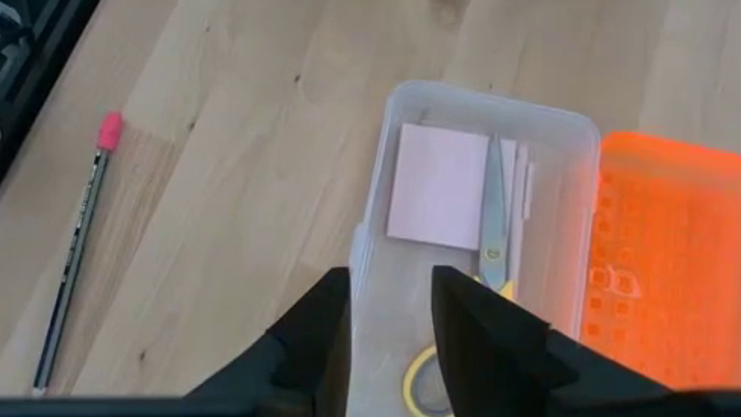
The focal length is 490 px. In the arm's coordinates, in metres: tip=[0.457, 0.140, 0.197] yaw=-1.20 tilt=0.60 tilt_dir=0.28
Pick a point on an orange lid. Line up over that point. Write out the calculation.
Orange lid: pixel (700, 297)
Spot straight below the gripper: (342, 315)
Gap right in the image ≈ 0.237 m
Gap up in the image ≈ 0.012 m
Image right, in the arm's axes = (cos(yaw), sin(yaw)) = (cos(-1.20), sin(-1.20)) = (0.362, -0.932)
Image up, in the arm's axes = (-sin(yaw), cos(yaw)) = (0.932, 0.362)
Move = gap right · image right + gap up · image up = 0.237 · (0.362, -0.932) + 0.012 · (0.932, 0.362) = (0.097, -0.217) m
New position = tip + move = (0.457, 0.140) + (0.097, -0.217) = (0.554, -0.077) m
Distance to move = √(0.097² + (-0.217)²) = 0.238 m
Lined up before the move (within 0.02 m)? 0.238 ≥ 0.02, so no
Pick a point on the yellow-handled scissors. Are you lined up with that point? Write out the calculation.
Yellow-handled scissors: pixel (434, 413)
Spot straight below the gripper: (342, 315)
Gap right in the image ≈ 0.055 m
Gap up in the image ≈ -0.058 m
Image right, in the arm's axes = (cos(yaw), sin(yaw)) = (cos(-1.20), sin(-1.20)) = (0.362, -0.932)
Image up, in the arm's axes = (-sin(yaw), cos(yaw)) = (0.932, 0.362)
Move = gap right · image right + gap up · image up = 0.055 · (0.362, -0.932) + (-0.058) · (0.932, 0.362) = (-0.034, -0.072) m
New position = tip + move = (0.457, 0.140) + (-0.034, -0.072) = (0.423, 0.068) m
Distance to move = √((-0.034)² + (-0.072)²) = 0.080 m
Lined up (within 0.02 m)? 0.080 ≥ 0.02, so no
